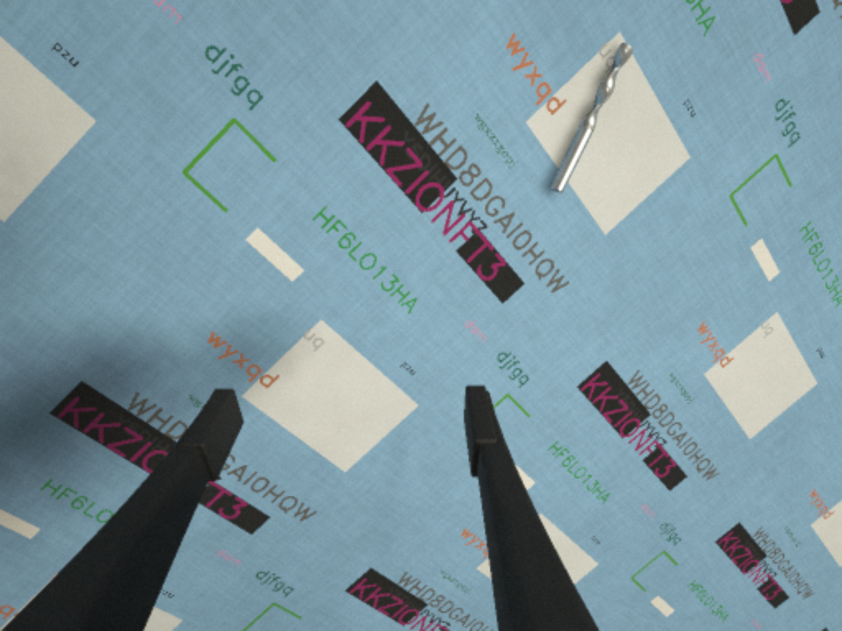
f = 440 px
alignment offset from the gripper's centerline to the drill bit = 10.0 cm to the right; 6.0 cm up.
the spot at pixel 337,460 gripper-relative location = 2.5 cm to the left; 10.6 cm down; 7.0 cm forward.
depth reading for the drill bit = 20.3 cm.
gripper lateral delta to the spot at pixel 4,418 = 17.3 cm to the left.
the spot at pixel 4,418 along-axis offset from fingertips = 5.4 cm.
